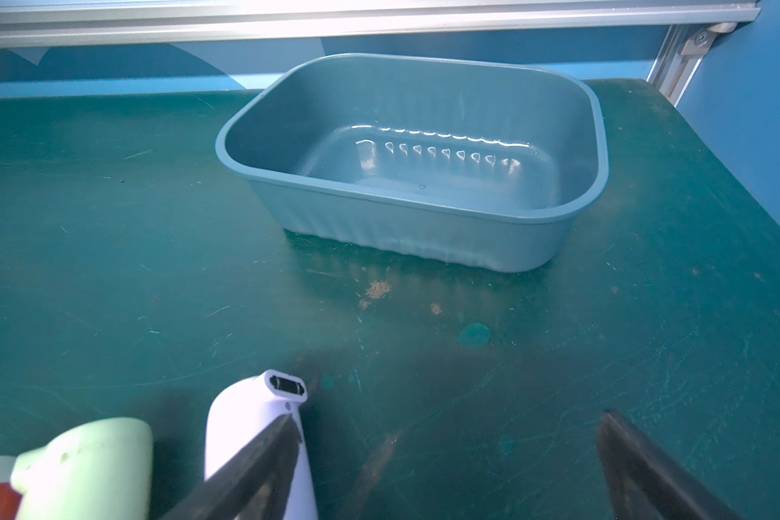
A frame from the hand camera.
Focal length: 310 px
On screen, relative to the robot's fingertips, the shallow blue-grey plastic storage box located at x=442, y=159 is higher.
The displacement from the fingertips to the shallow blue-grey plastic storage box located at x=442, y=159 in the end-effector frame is 0 centimeters to the left, 4 centimeters up and 24 centimeters forward.
